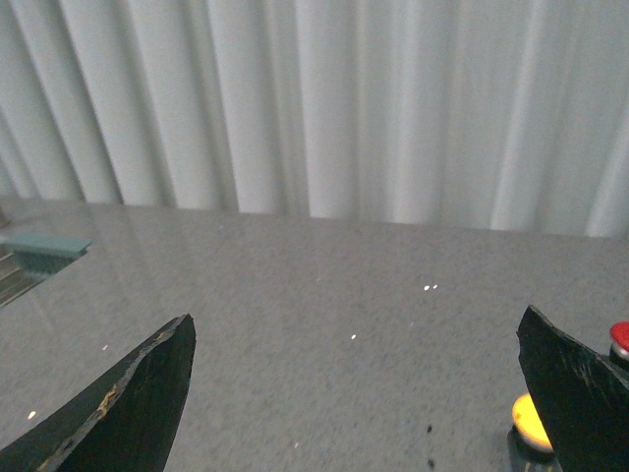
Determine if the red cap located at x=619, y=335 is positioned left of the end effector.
No.

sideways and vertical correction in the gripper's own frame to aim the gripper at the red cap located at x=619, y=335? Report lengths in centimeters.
23.5 centimeters to the right, 15.1 centimeters down.

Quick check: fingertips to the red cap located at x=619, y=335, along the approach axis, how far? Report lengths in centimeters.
Around 15.3 centimeters.

